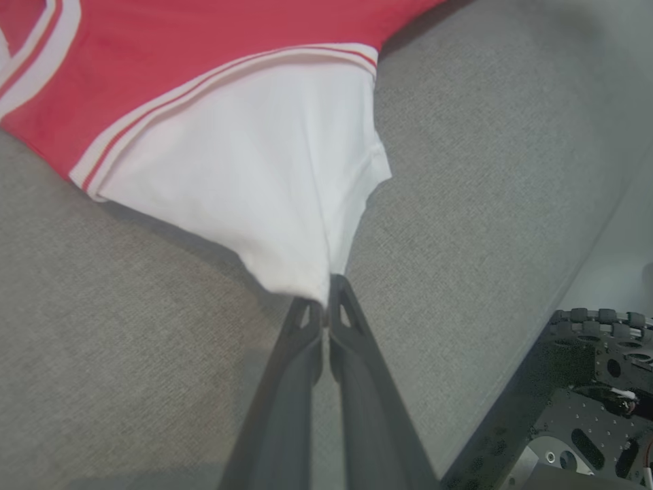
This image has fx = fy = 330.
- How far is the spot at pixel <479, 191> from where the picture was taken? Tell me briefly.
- Estimated at 9.8 inches.
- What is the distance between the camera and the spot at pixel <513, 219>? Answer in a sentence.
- I'd estimate 10.0 inches.
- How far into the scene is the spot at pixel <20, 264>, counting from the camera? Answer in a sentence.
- The spot at pixel <20, 264> sits about 5.6 inches away.
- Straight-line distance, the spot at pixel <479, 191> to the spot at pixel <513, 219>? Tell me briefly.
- Best guess: 1.5 inches.
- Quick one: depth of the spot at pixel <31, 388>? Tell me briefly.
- 4.9 inches.
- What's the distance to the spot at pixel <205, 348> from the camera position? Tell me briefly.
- 5.9 inches from the camera.
